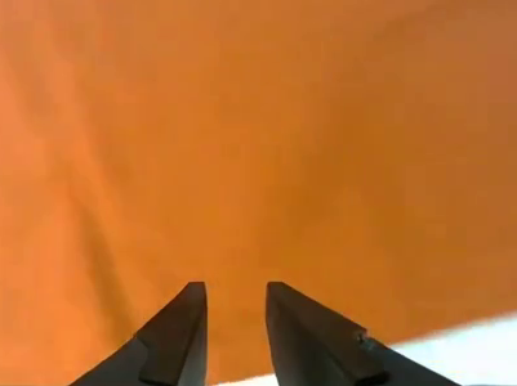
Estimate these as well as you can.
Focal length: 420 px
Is the towel seen at x=173, y=167 sitting left or right of the fingertips?
A: right
B: left
B: left

Distance the end effector must still advance to draw level with the towel seen at x=173, y=167?
A: 125 millimeters
B: 184 millimeters
C: 271 millimeters
D: 85 millimeters
D: 85 millimeters

How much do I need to move up or down, in my own frame, to center the gripper on the towel seen at x=173, y=167?
A: down by 21 millimeters
B: up by 21 millimeters
B: up by 21 millimeters

